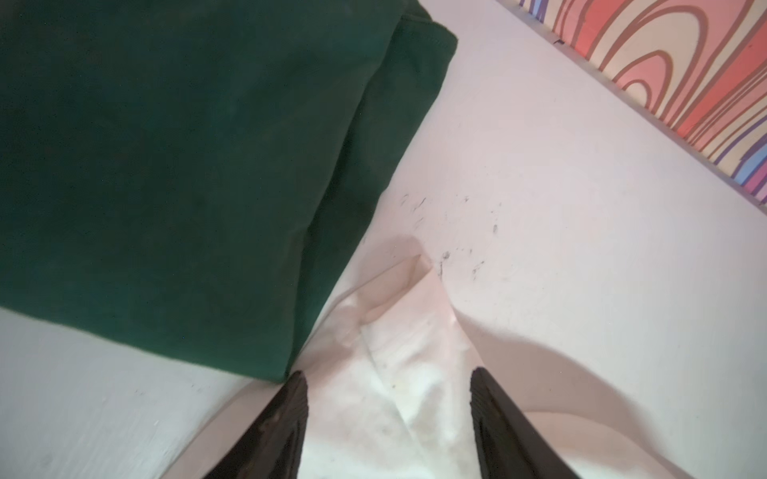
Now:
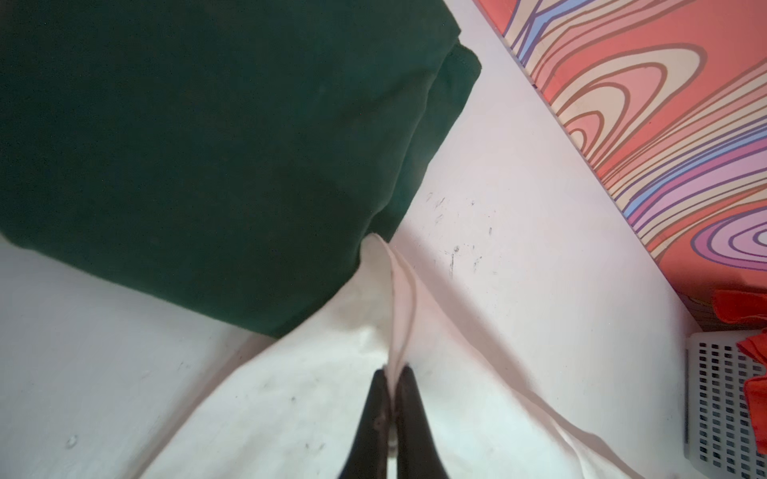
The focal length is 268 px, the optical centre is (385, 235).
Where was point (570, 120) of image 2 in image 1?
[621, 72]
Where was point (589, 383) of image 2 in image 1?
[680, 418]
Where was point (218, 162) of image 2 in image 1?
[117, 202]
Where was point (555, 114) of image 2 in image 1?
[596, 69]
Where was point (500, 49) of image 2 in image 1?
[502, 11]
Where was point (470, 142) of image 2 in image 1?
[459, 128]
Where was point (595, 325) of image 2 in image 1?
[685, 339]
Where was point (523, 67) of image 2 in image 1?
[539, 23]
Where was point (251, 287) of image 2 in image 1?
[170, 320]
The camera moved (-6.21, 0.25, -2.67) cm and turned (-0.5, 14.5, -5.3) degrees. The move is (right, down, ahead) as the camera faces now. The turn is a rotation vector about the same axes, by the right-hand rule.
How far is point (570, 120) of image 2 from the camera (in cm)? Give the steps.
Match in image 1: (621, 72)
Lens distortion: small, but non-square pixels can throw off triangulation
Depth by eye ≈ 33.4 cm
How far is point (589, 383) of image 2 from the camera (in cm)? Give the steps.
Match in image 1: (680, 418)
Lens distortion: small, but non-square pixels can throw off triangulation
Depth by eye ≈ 29.6 cm
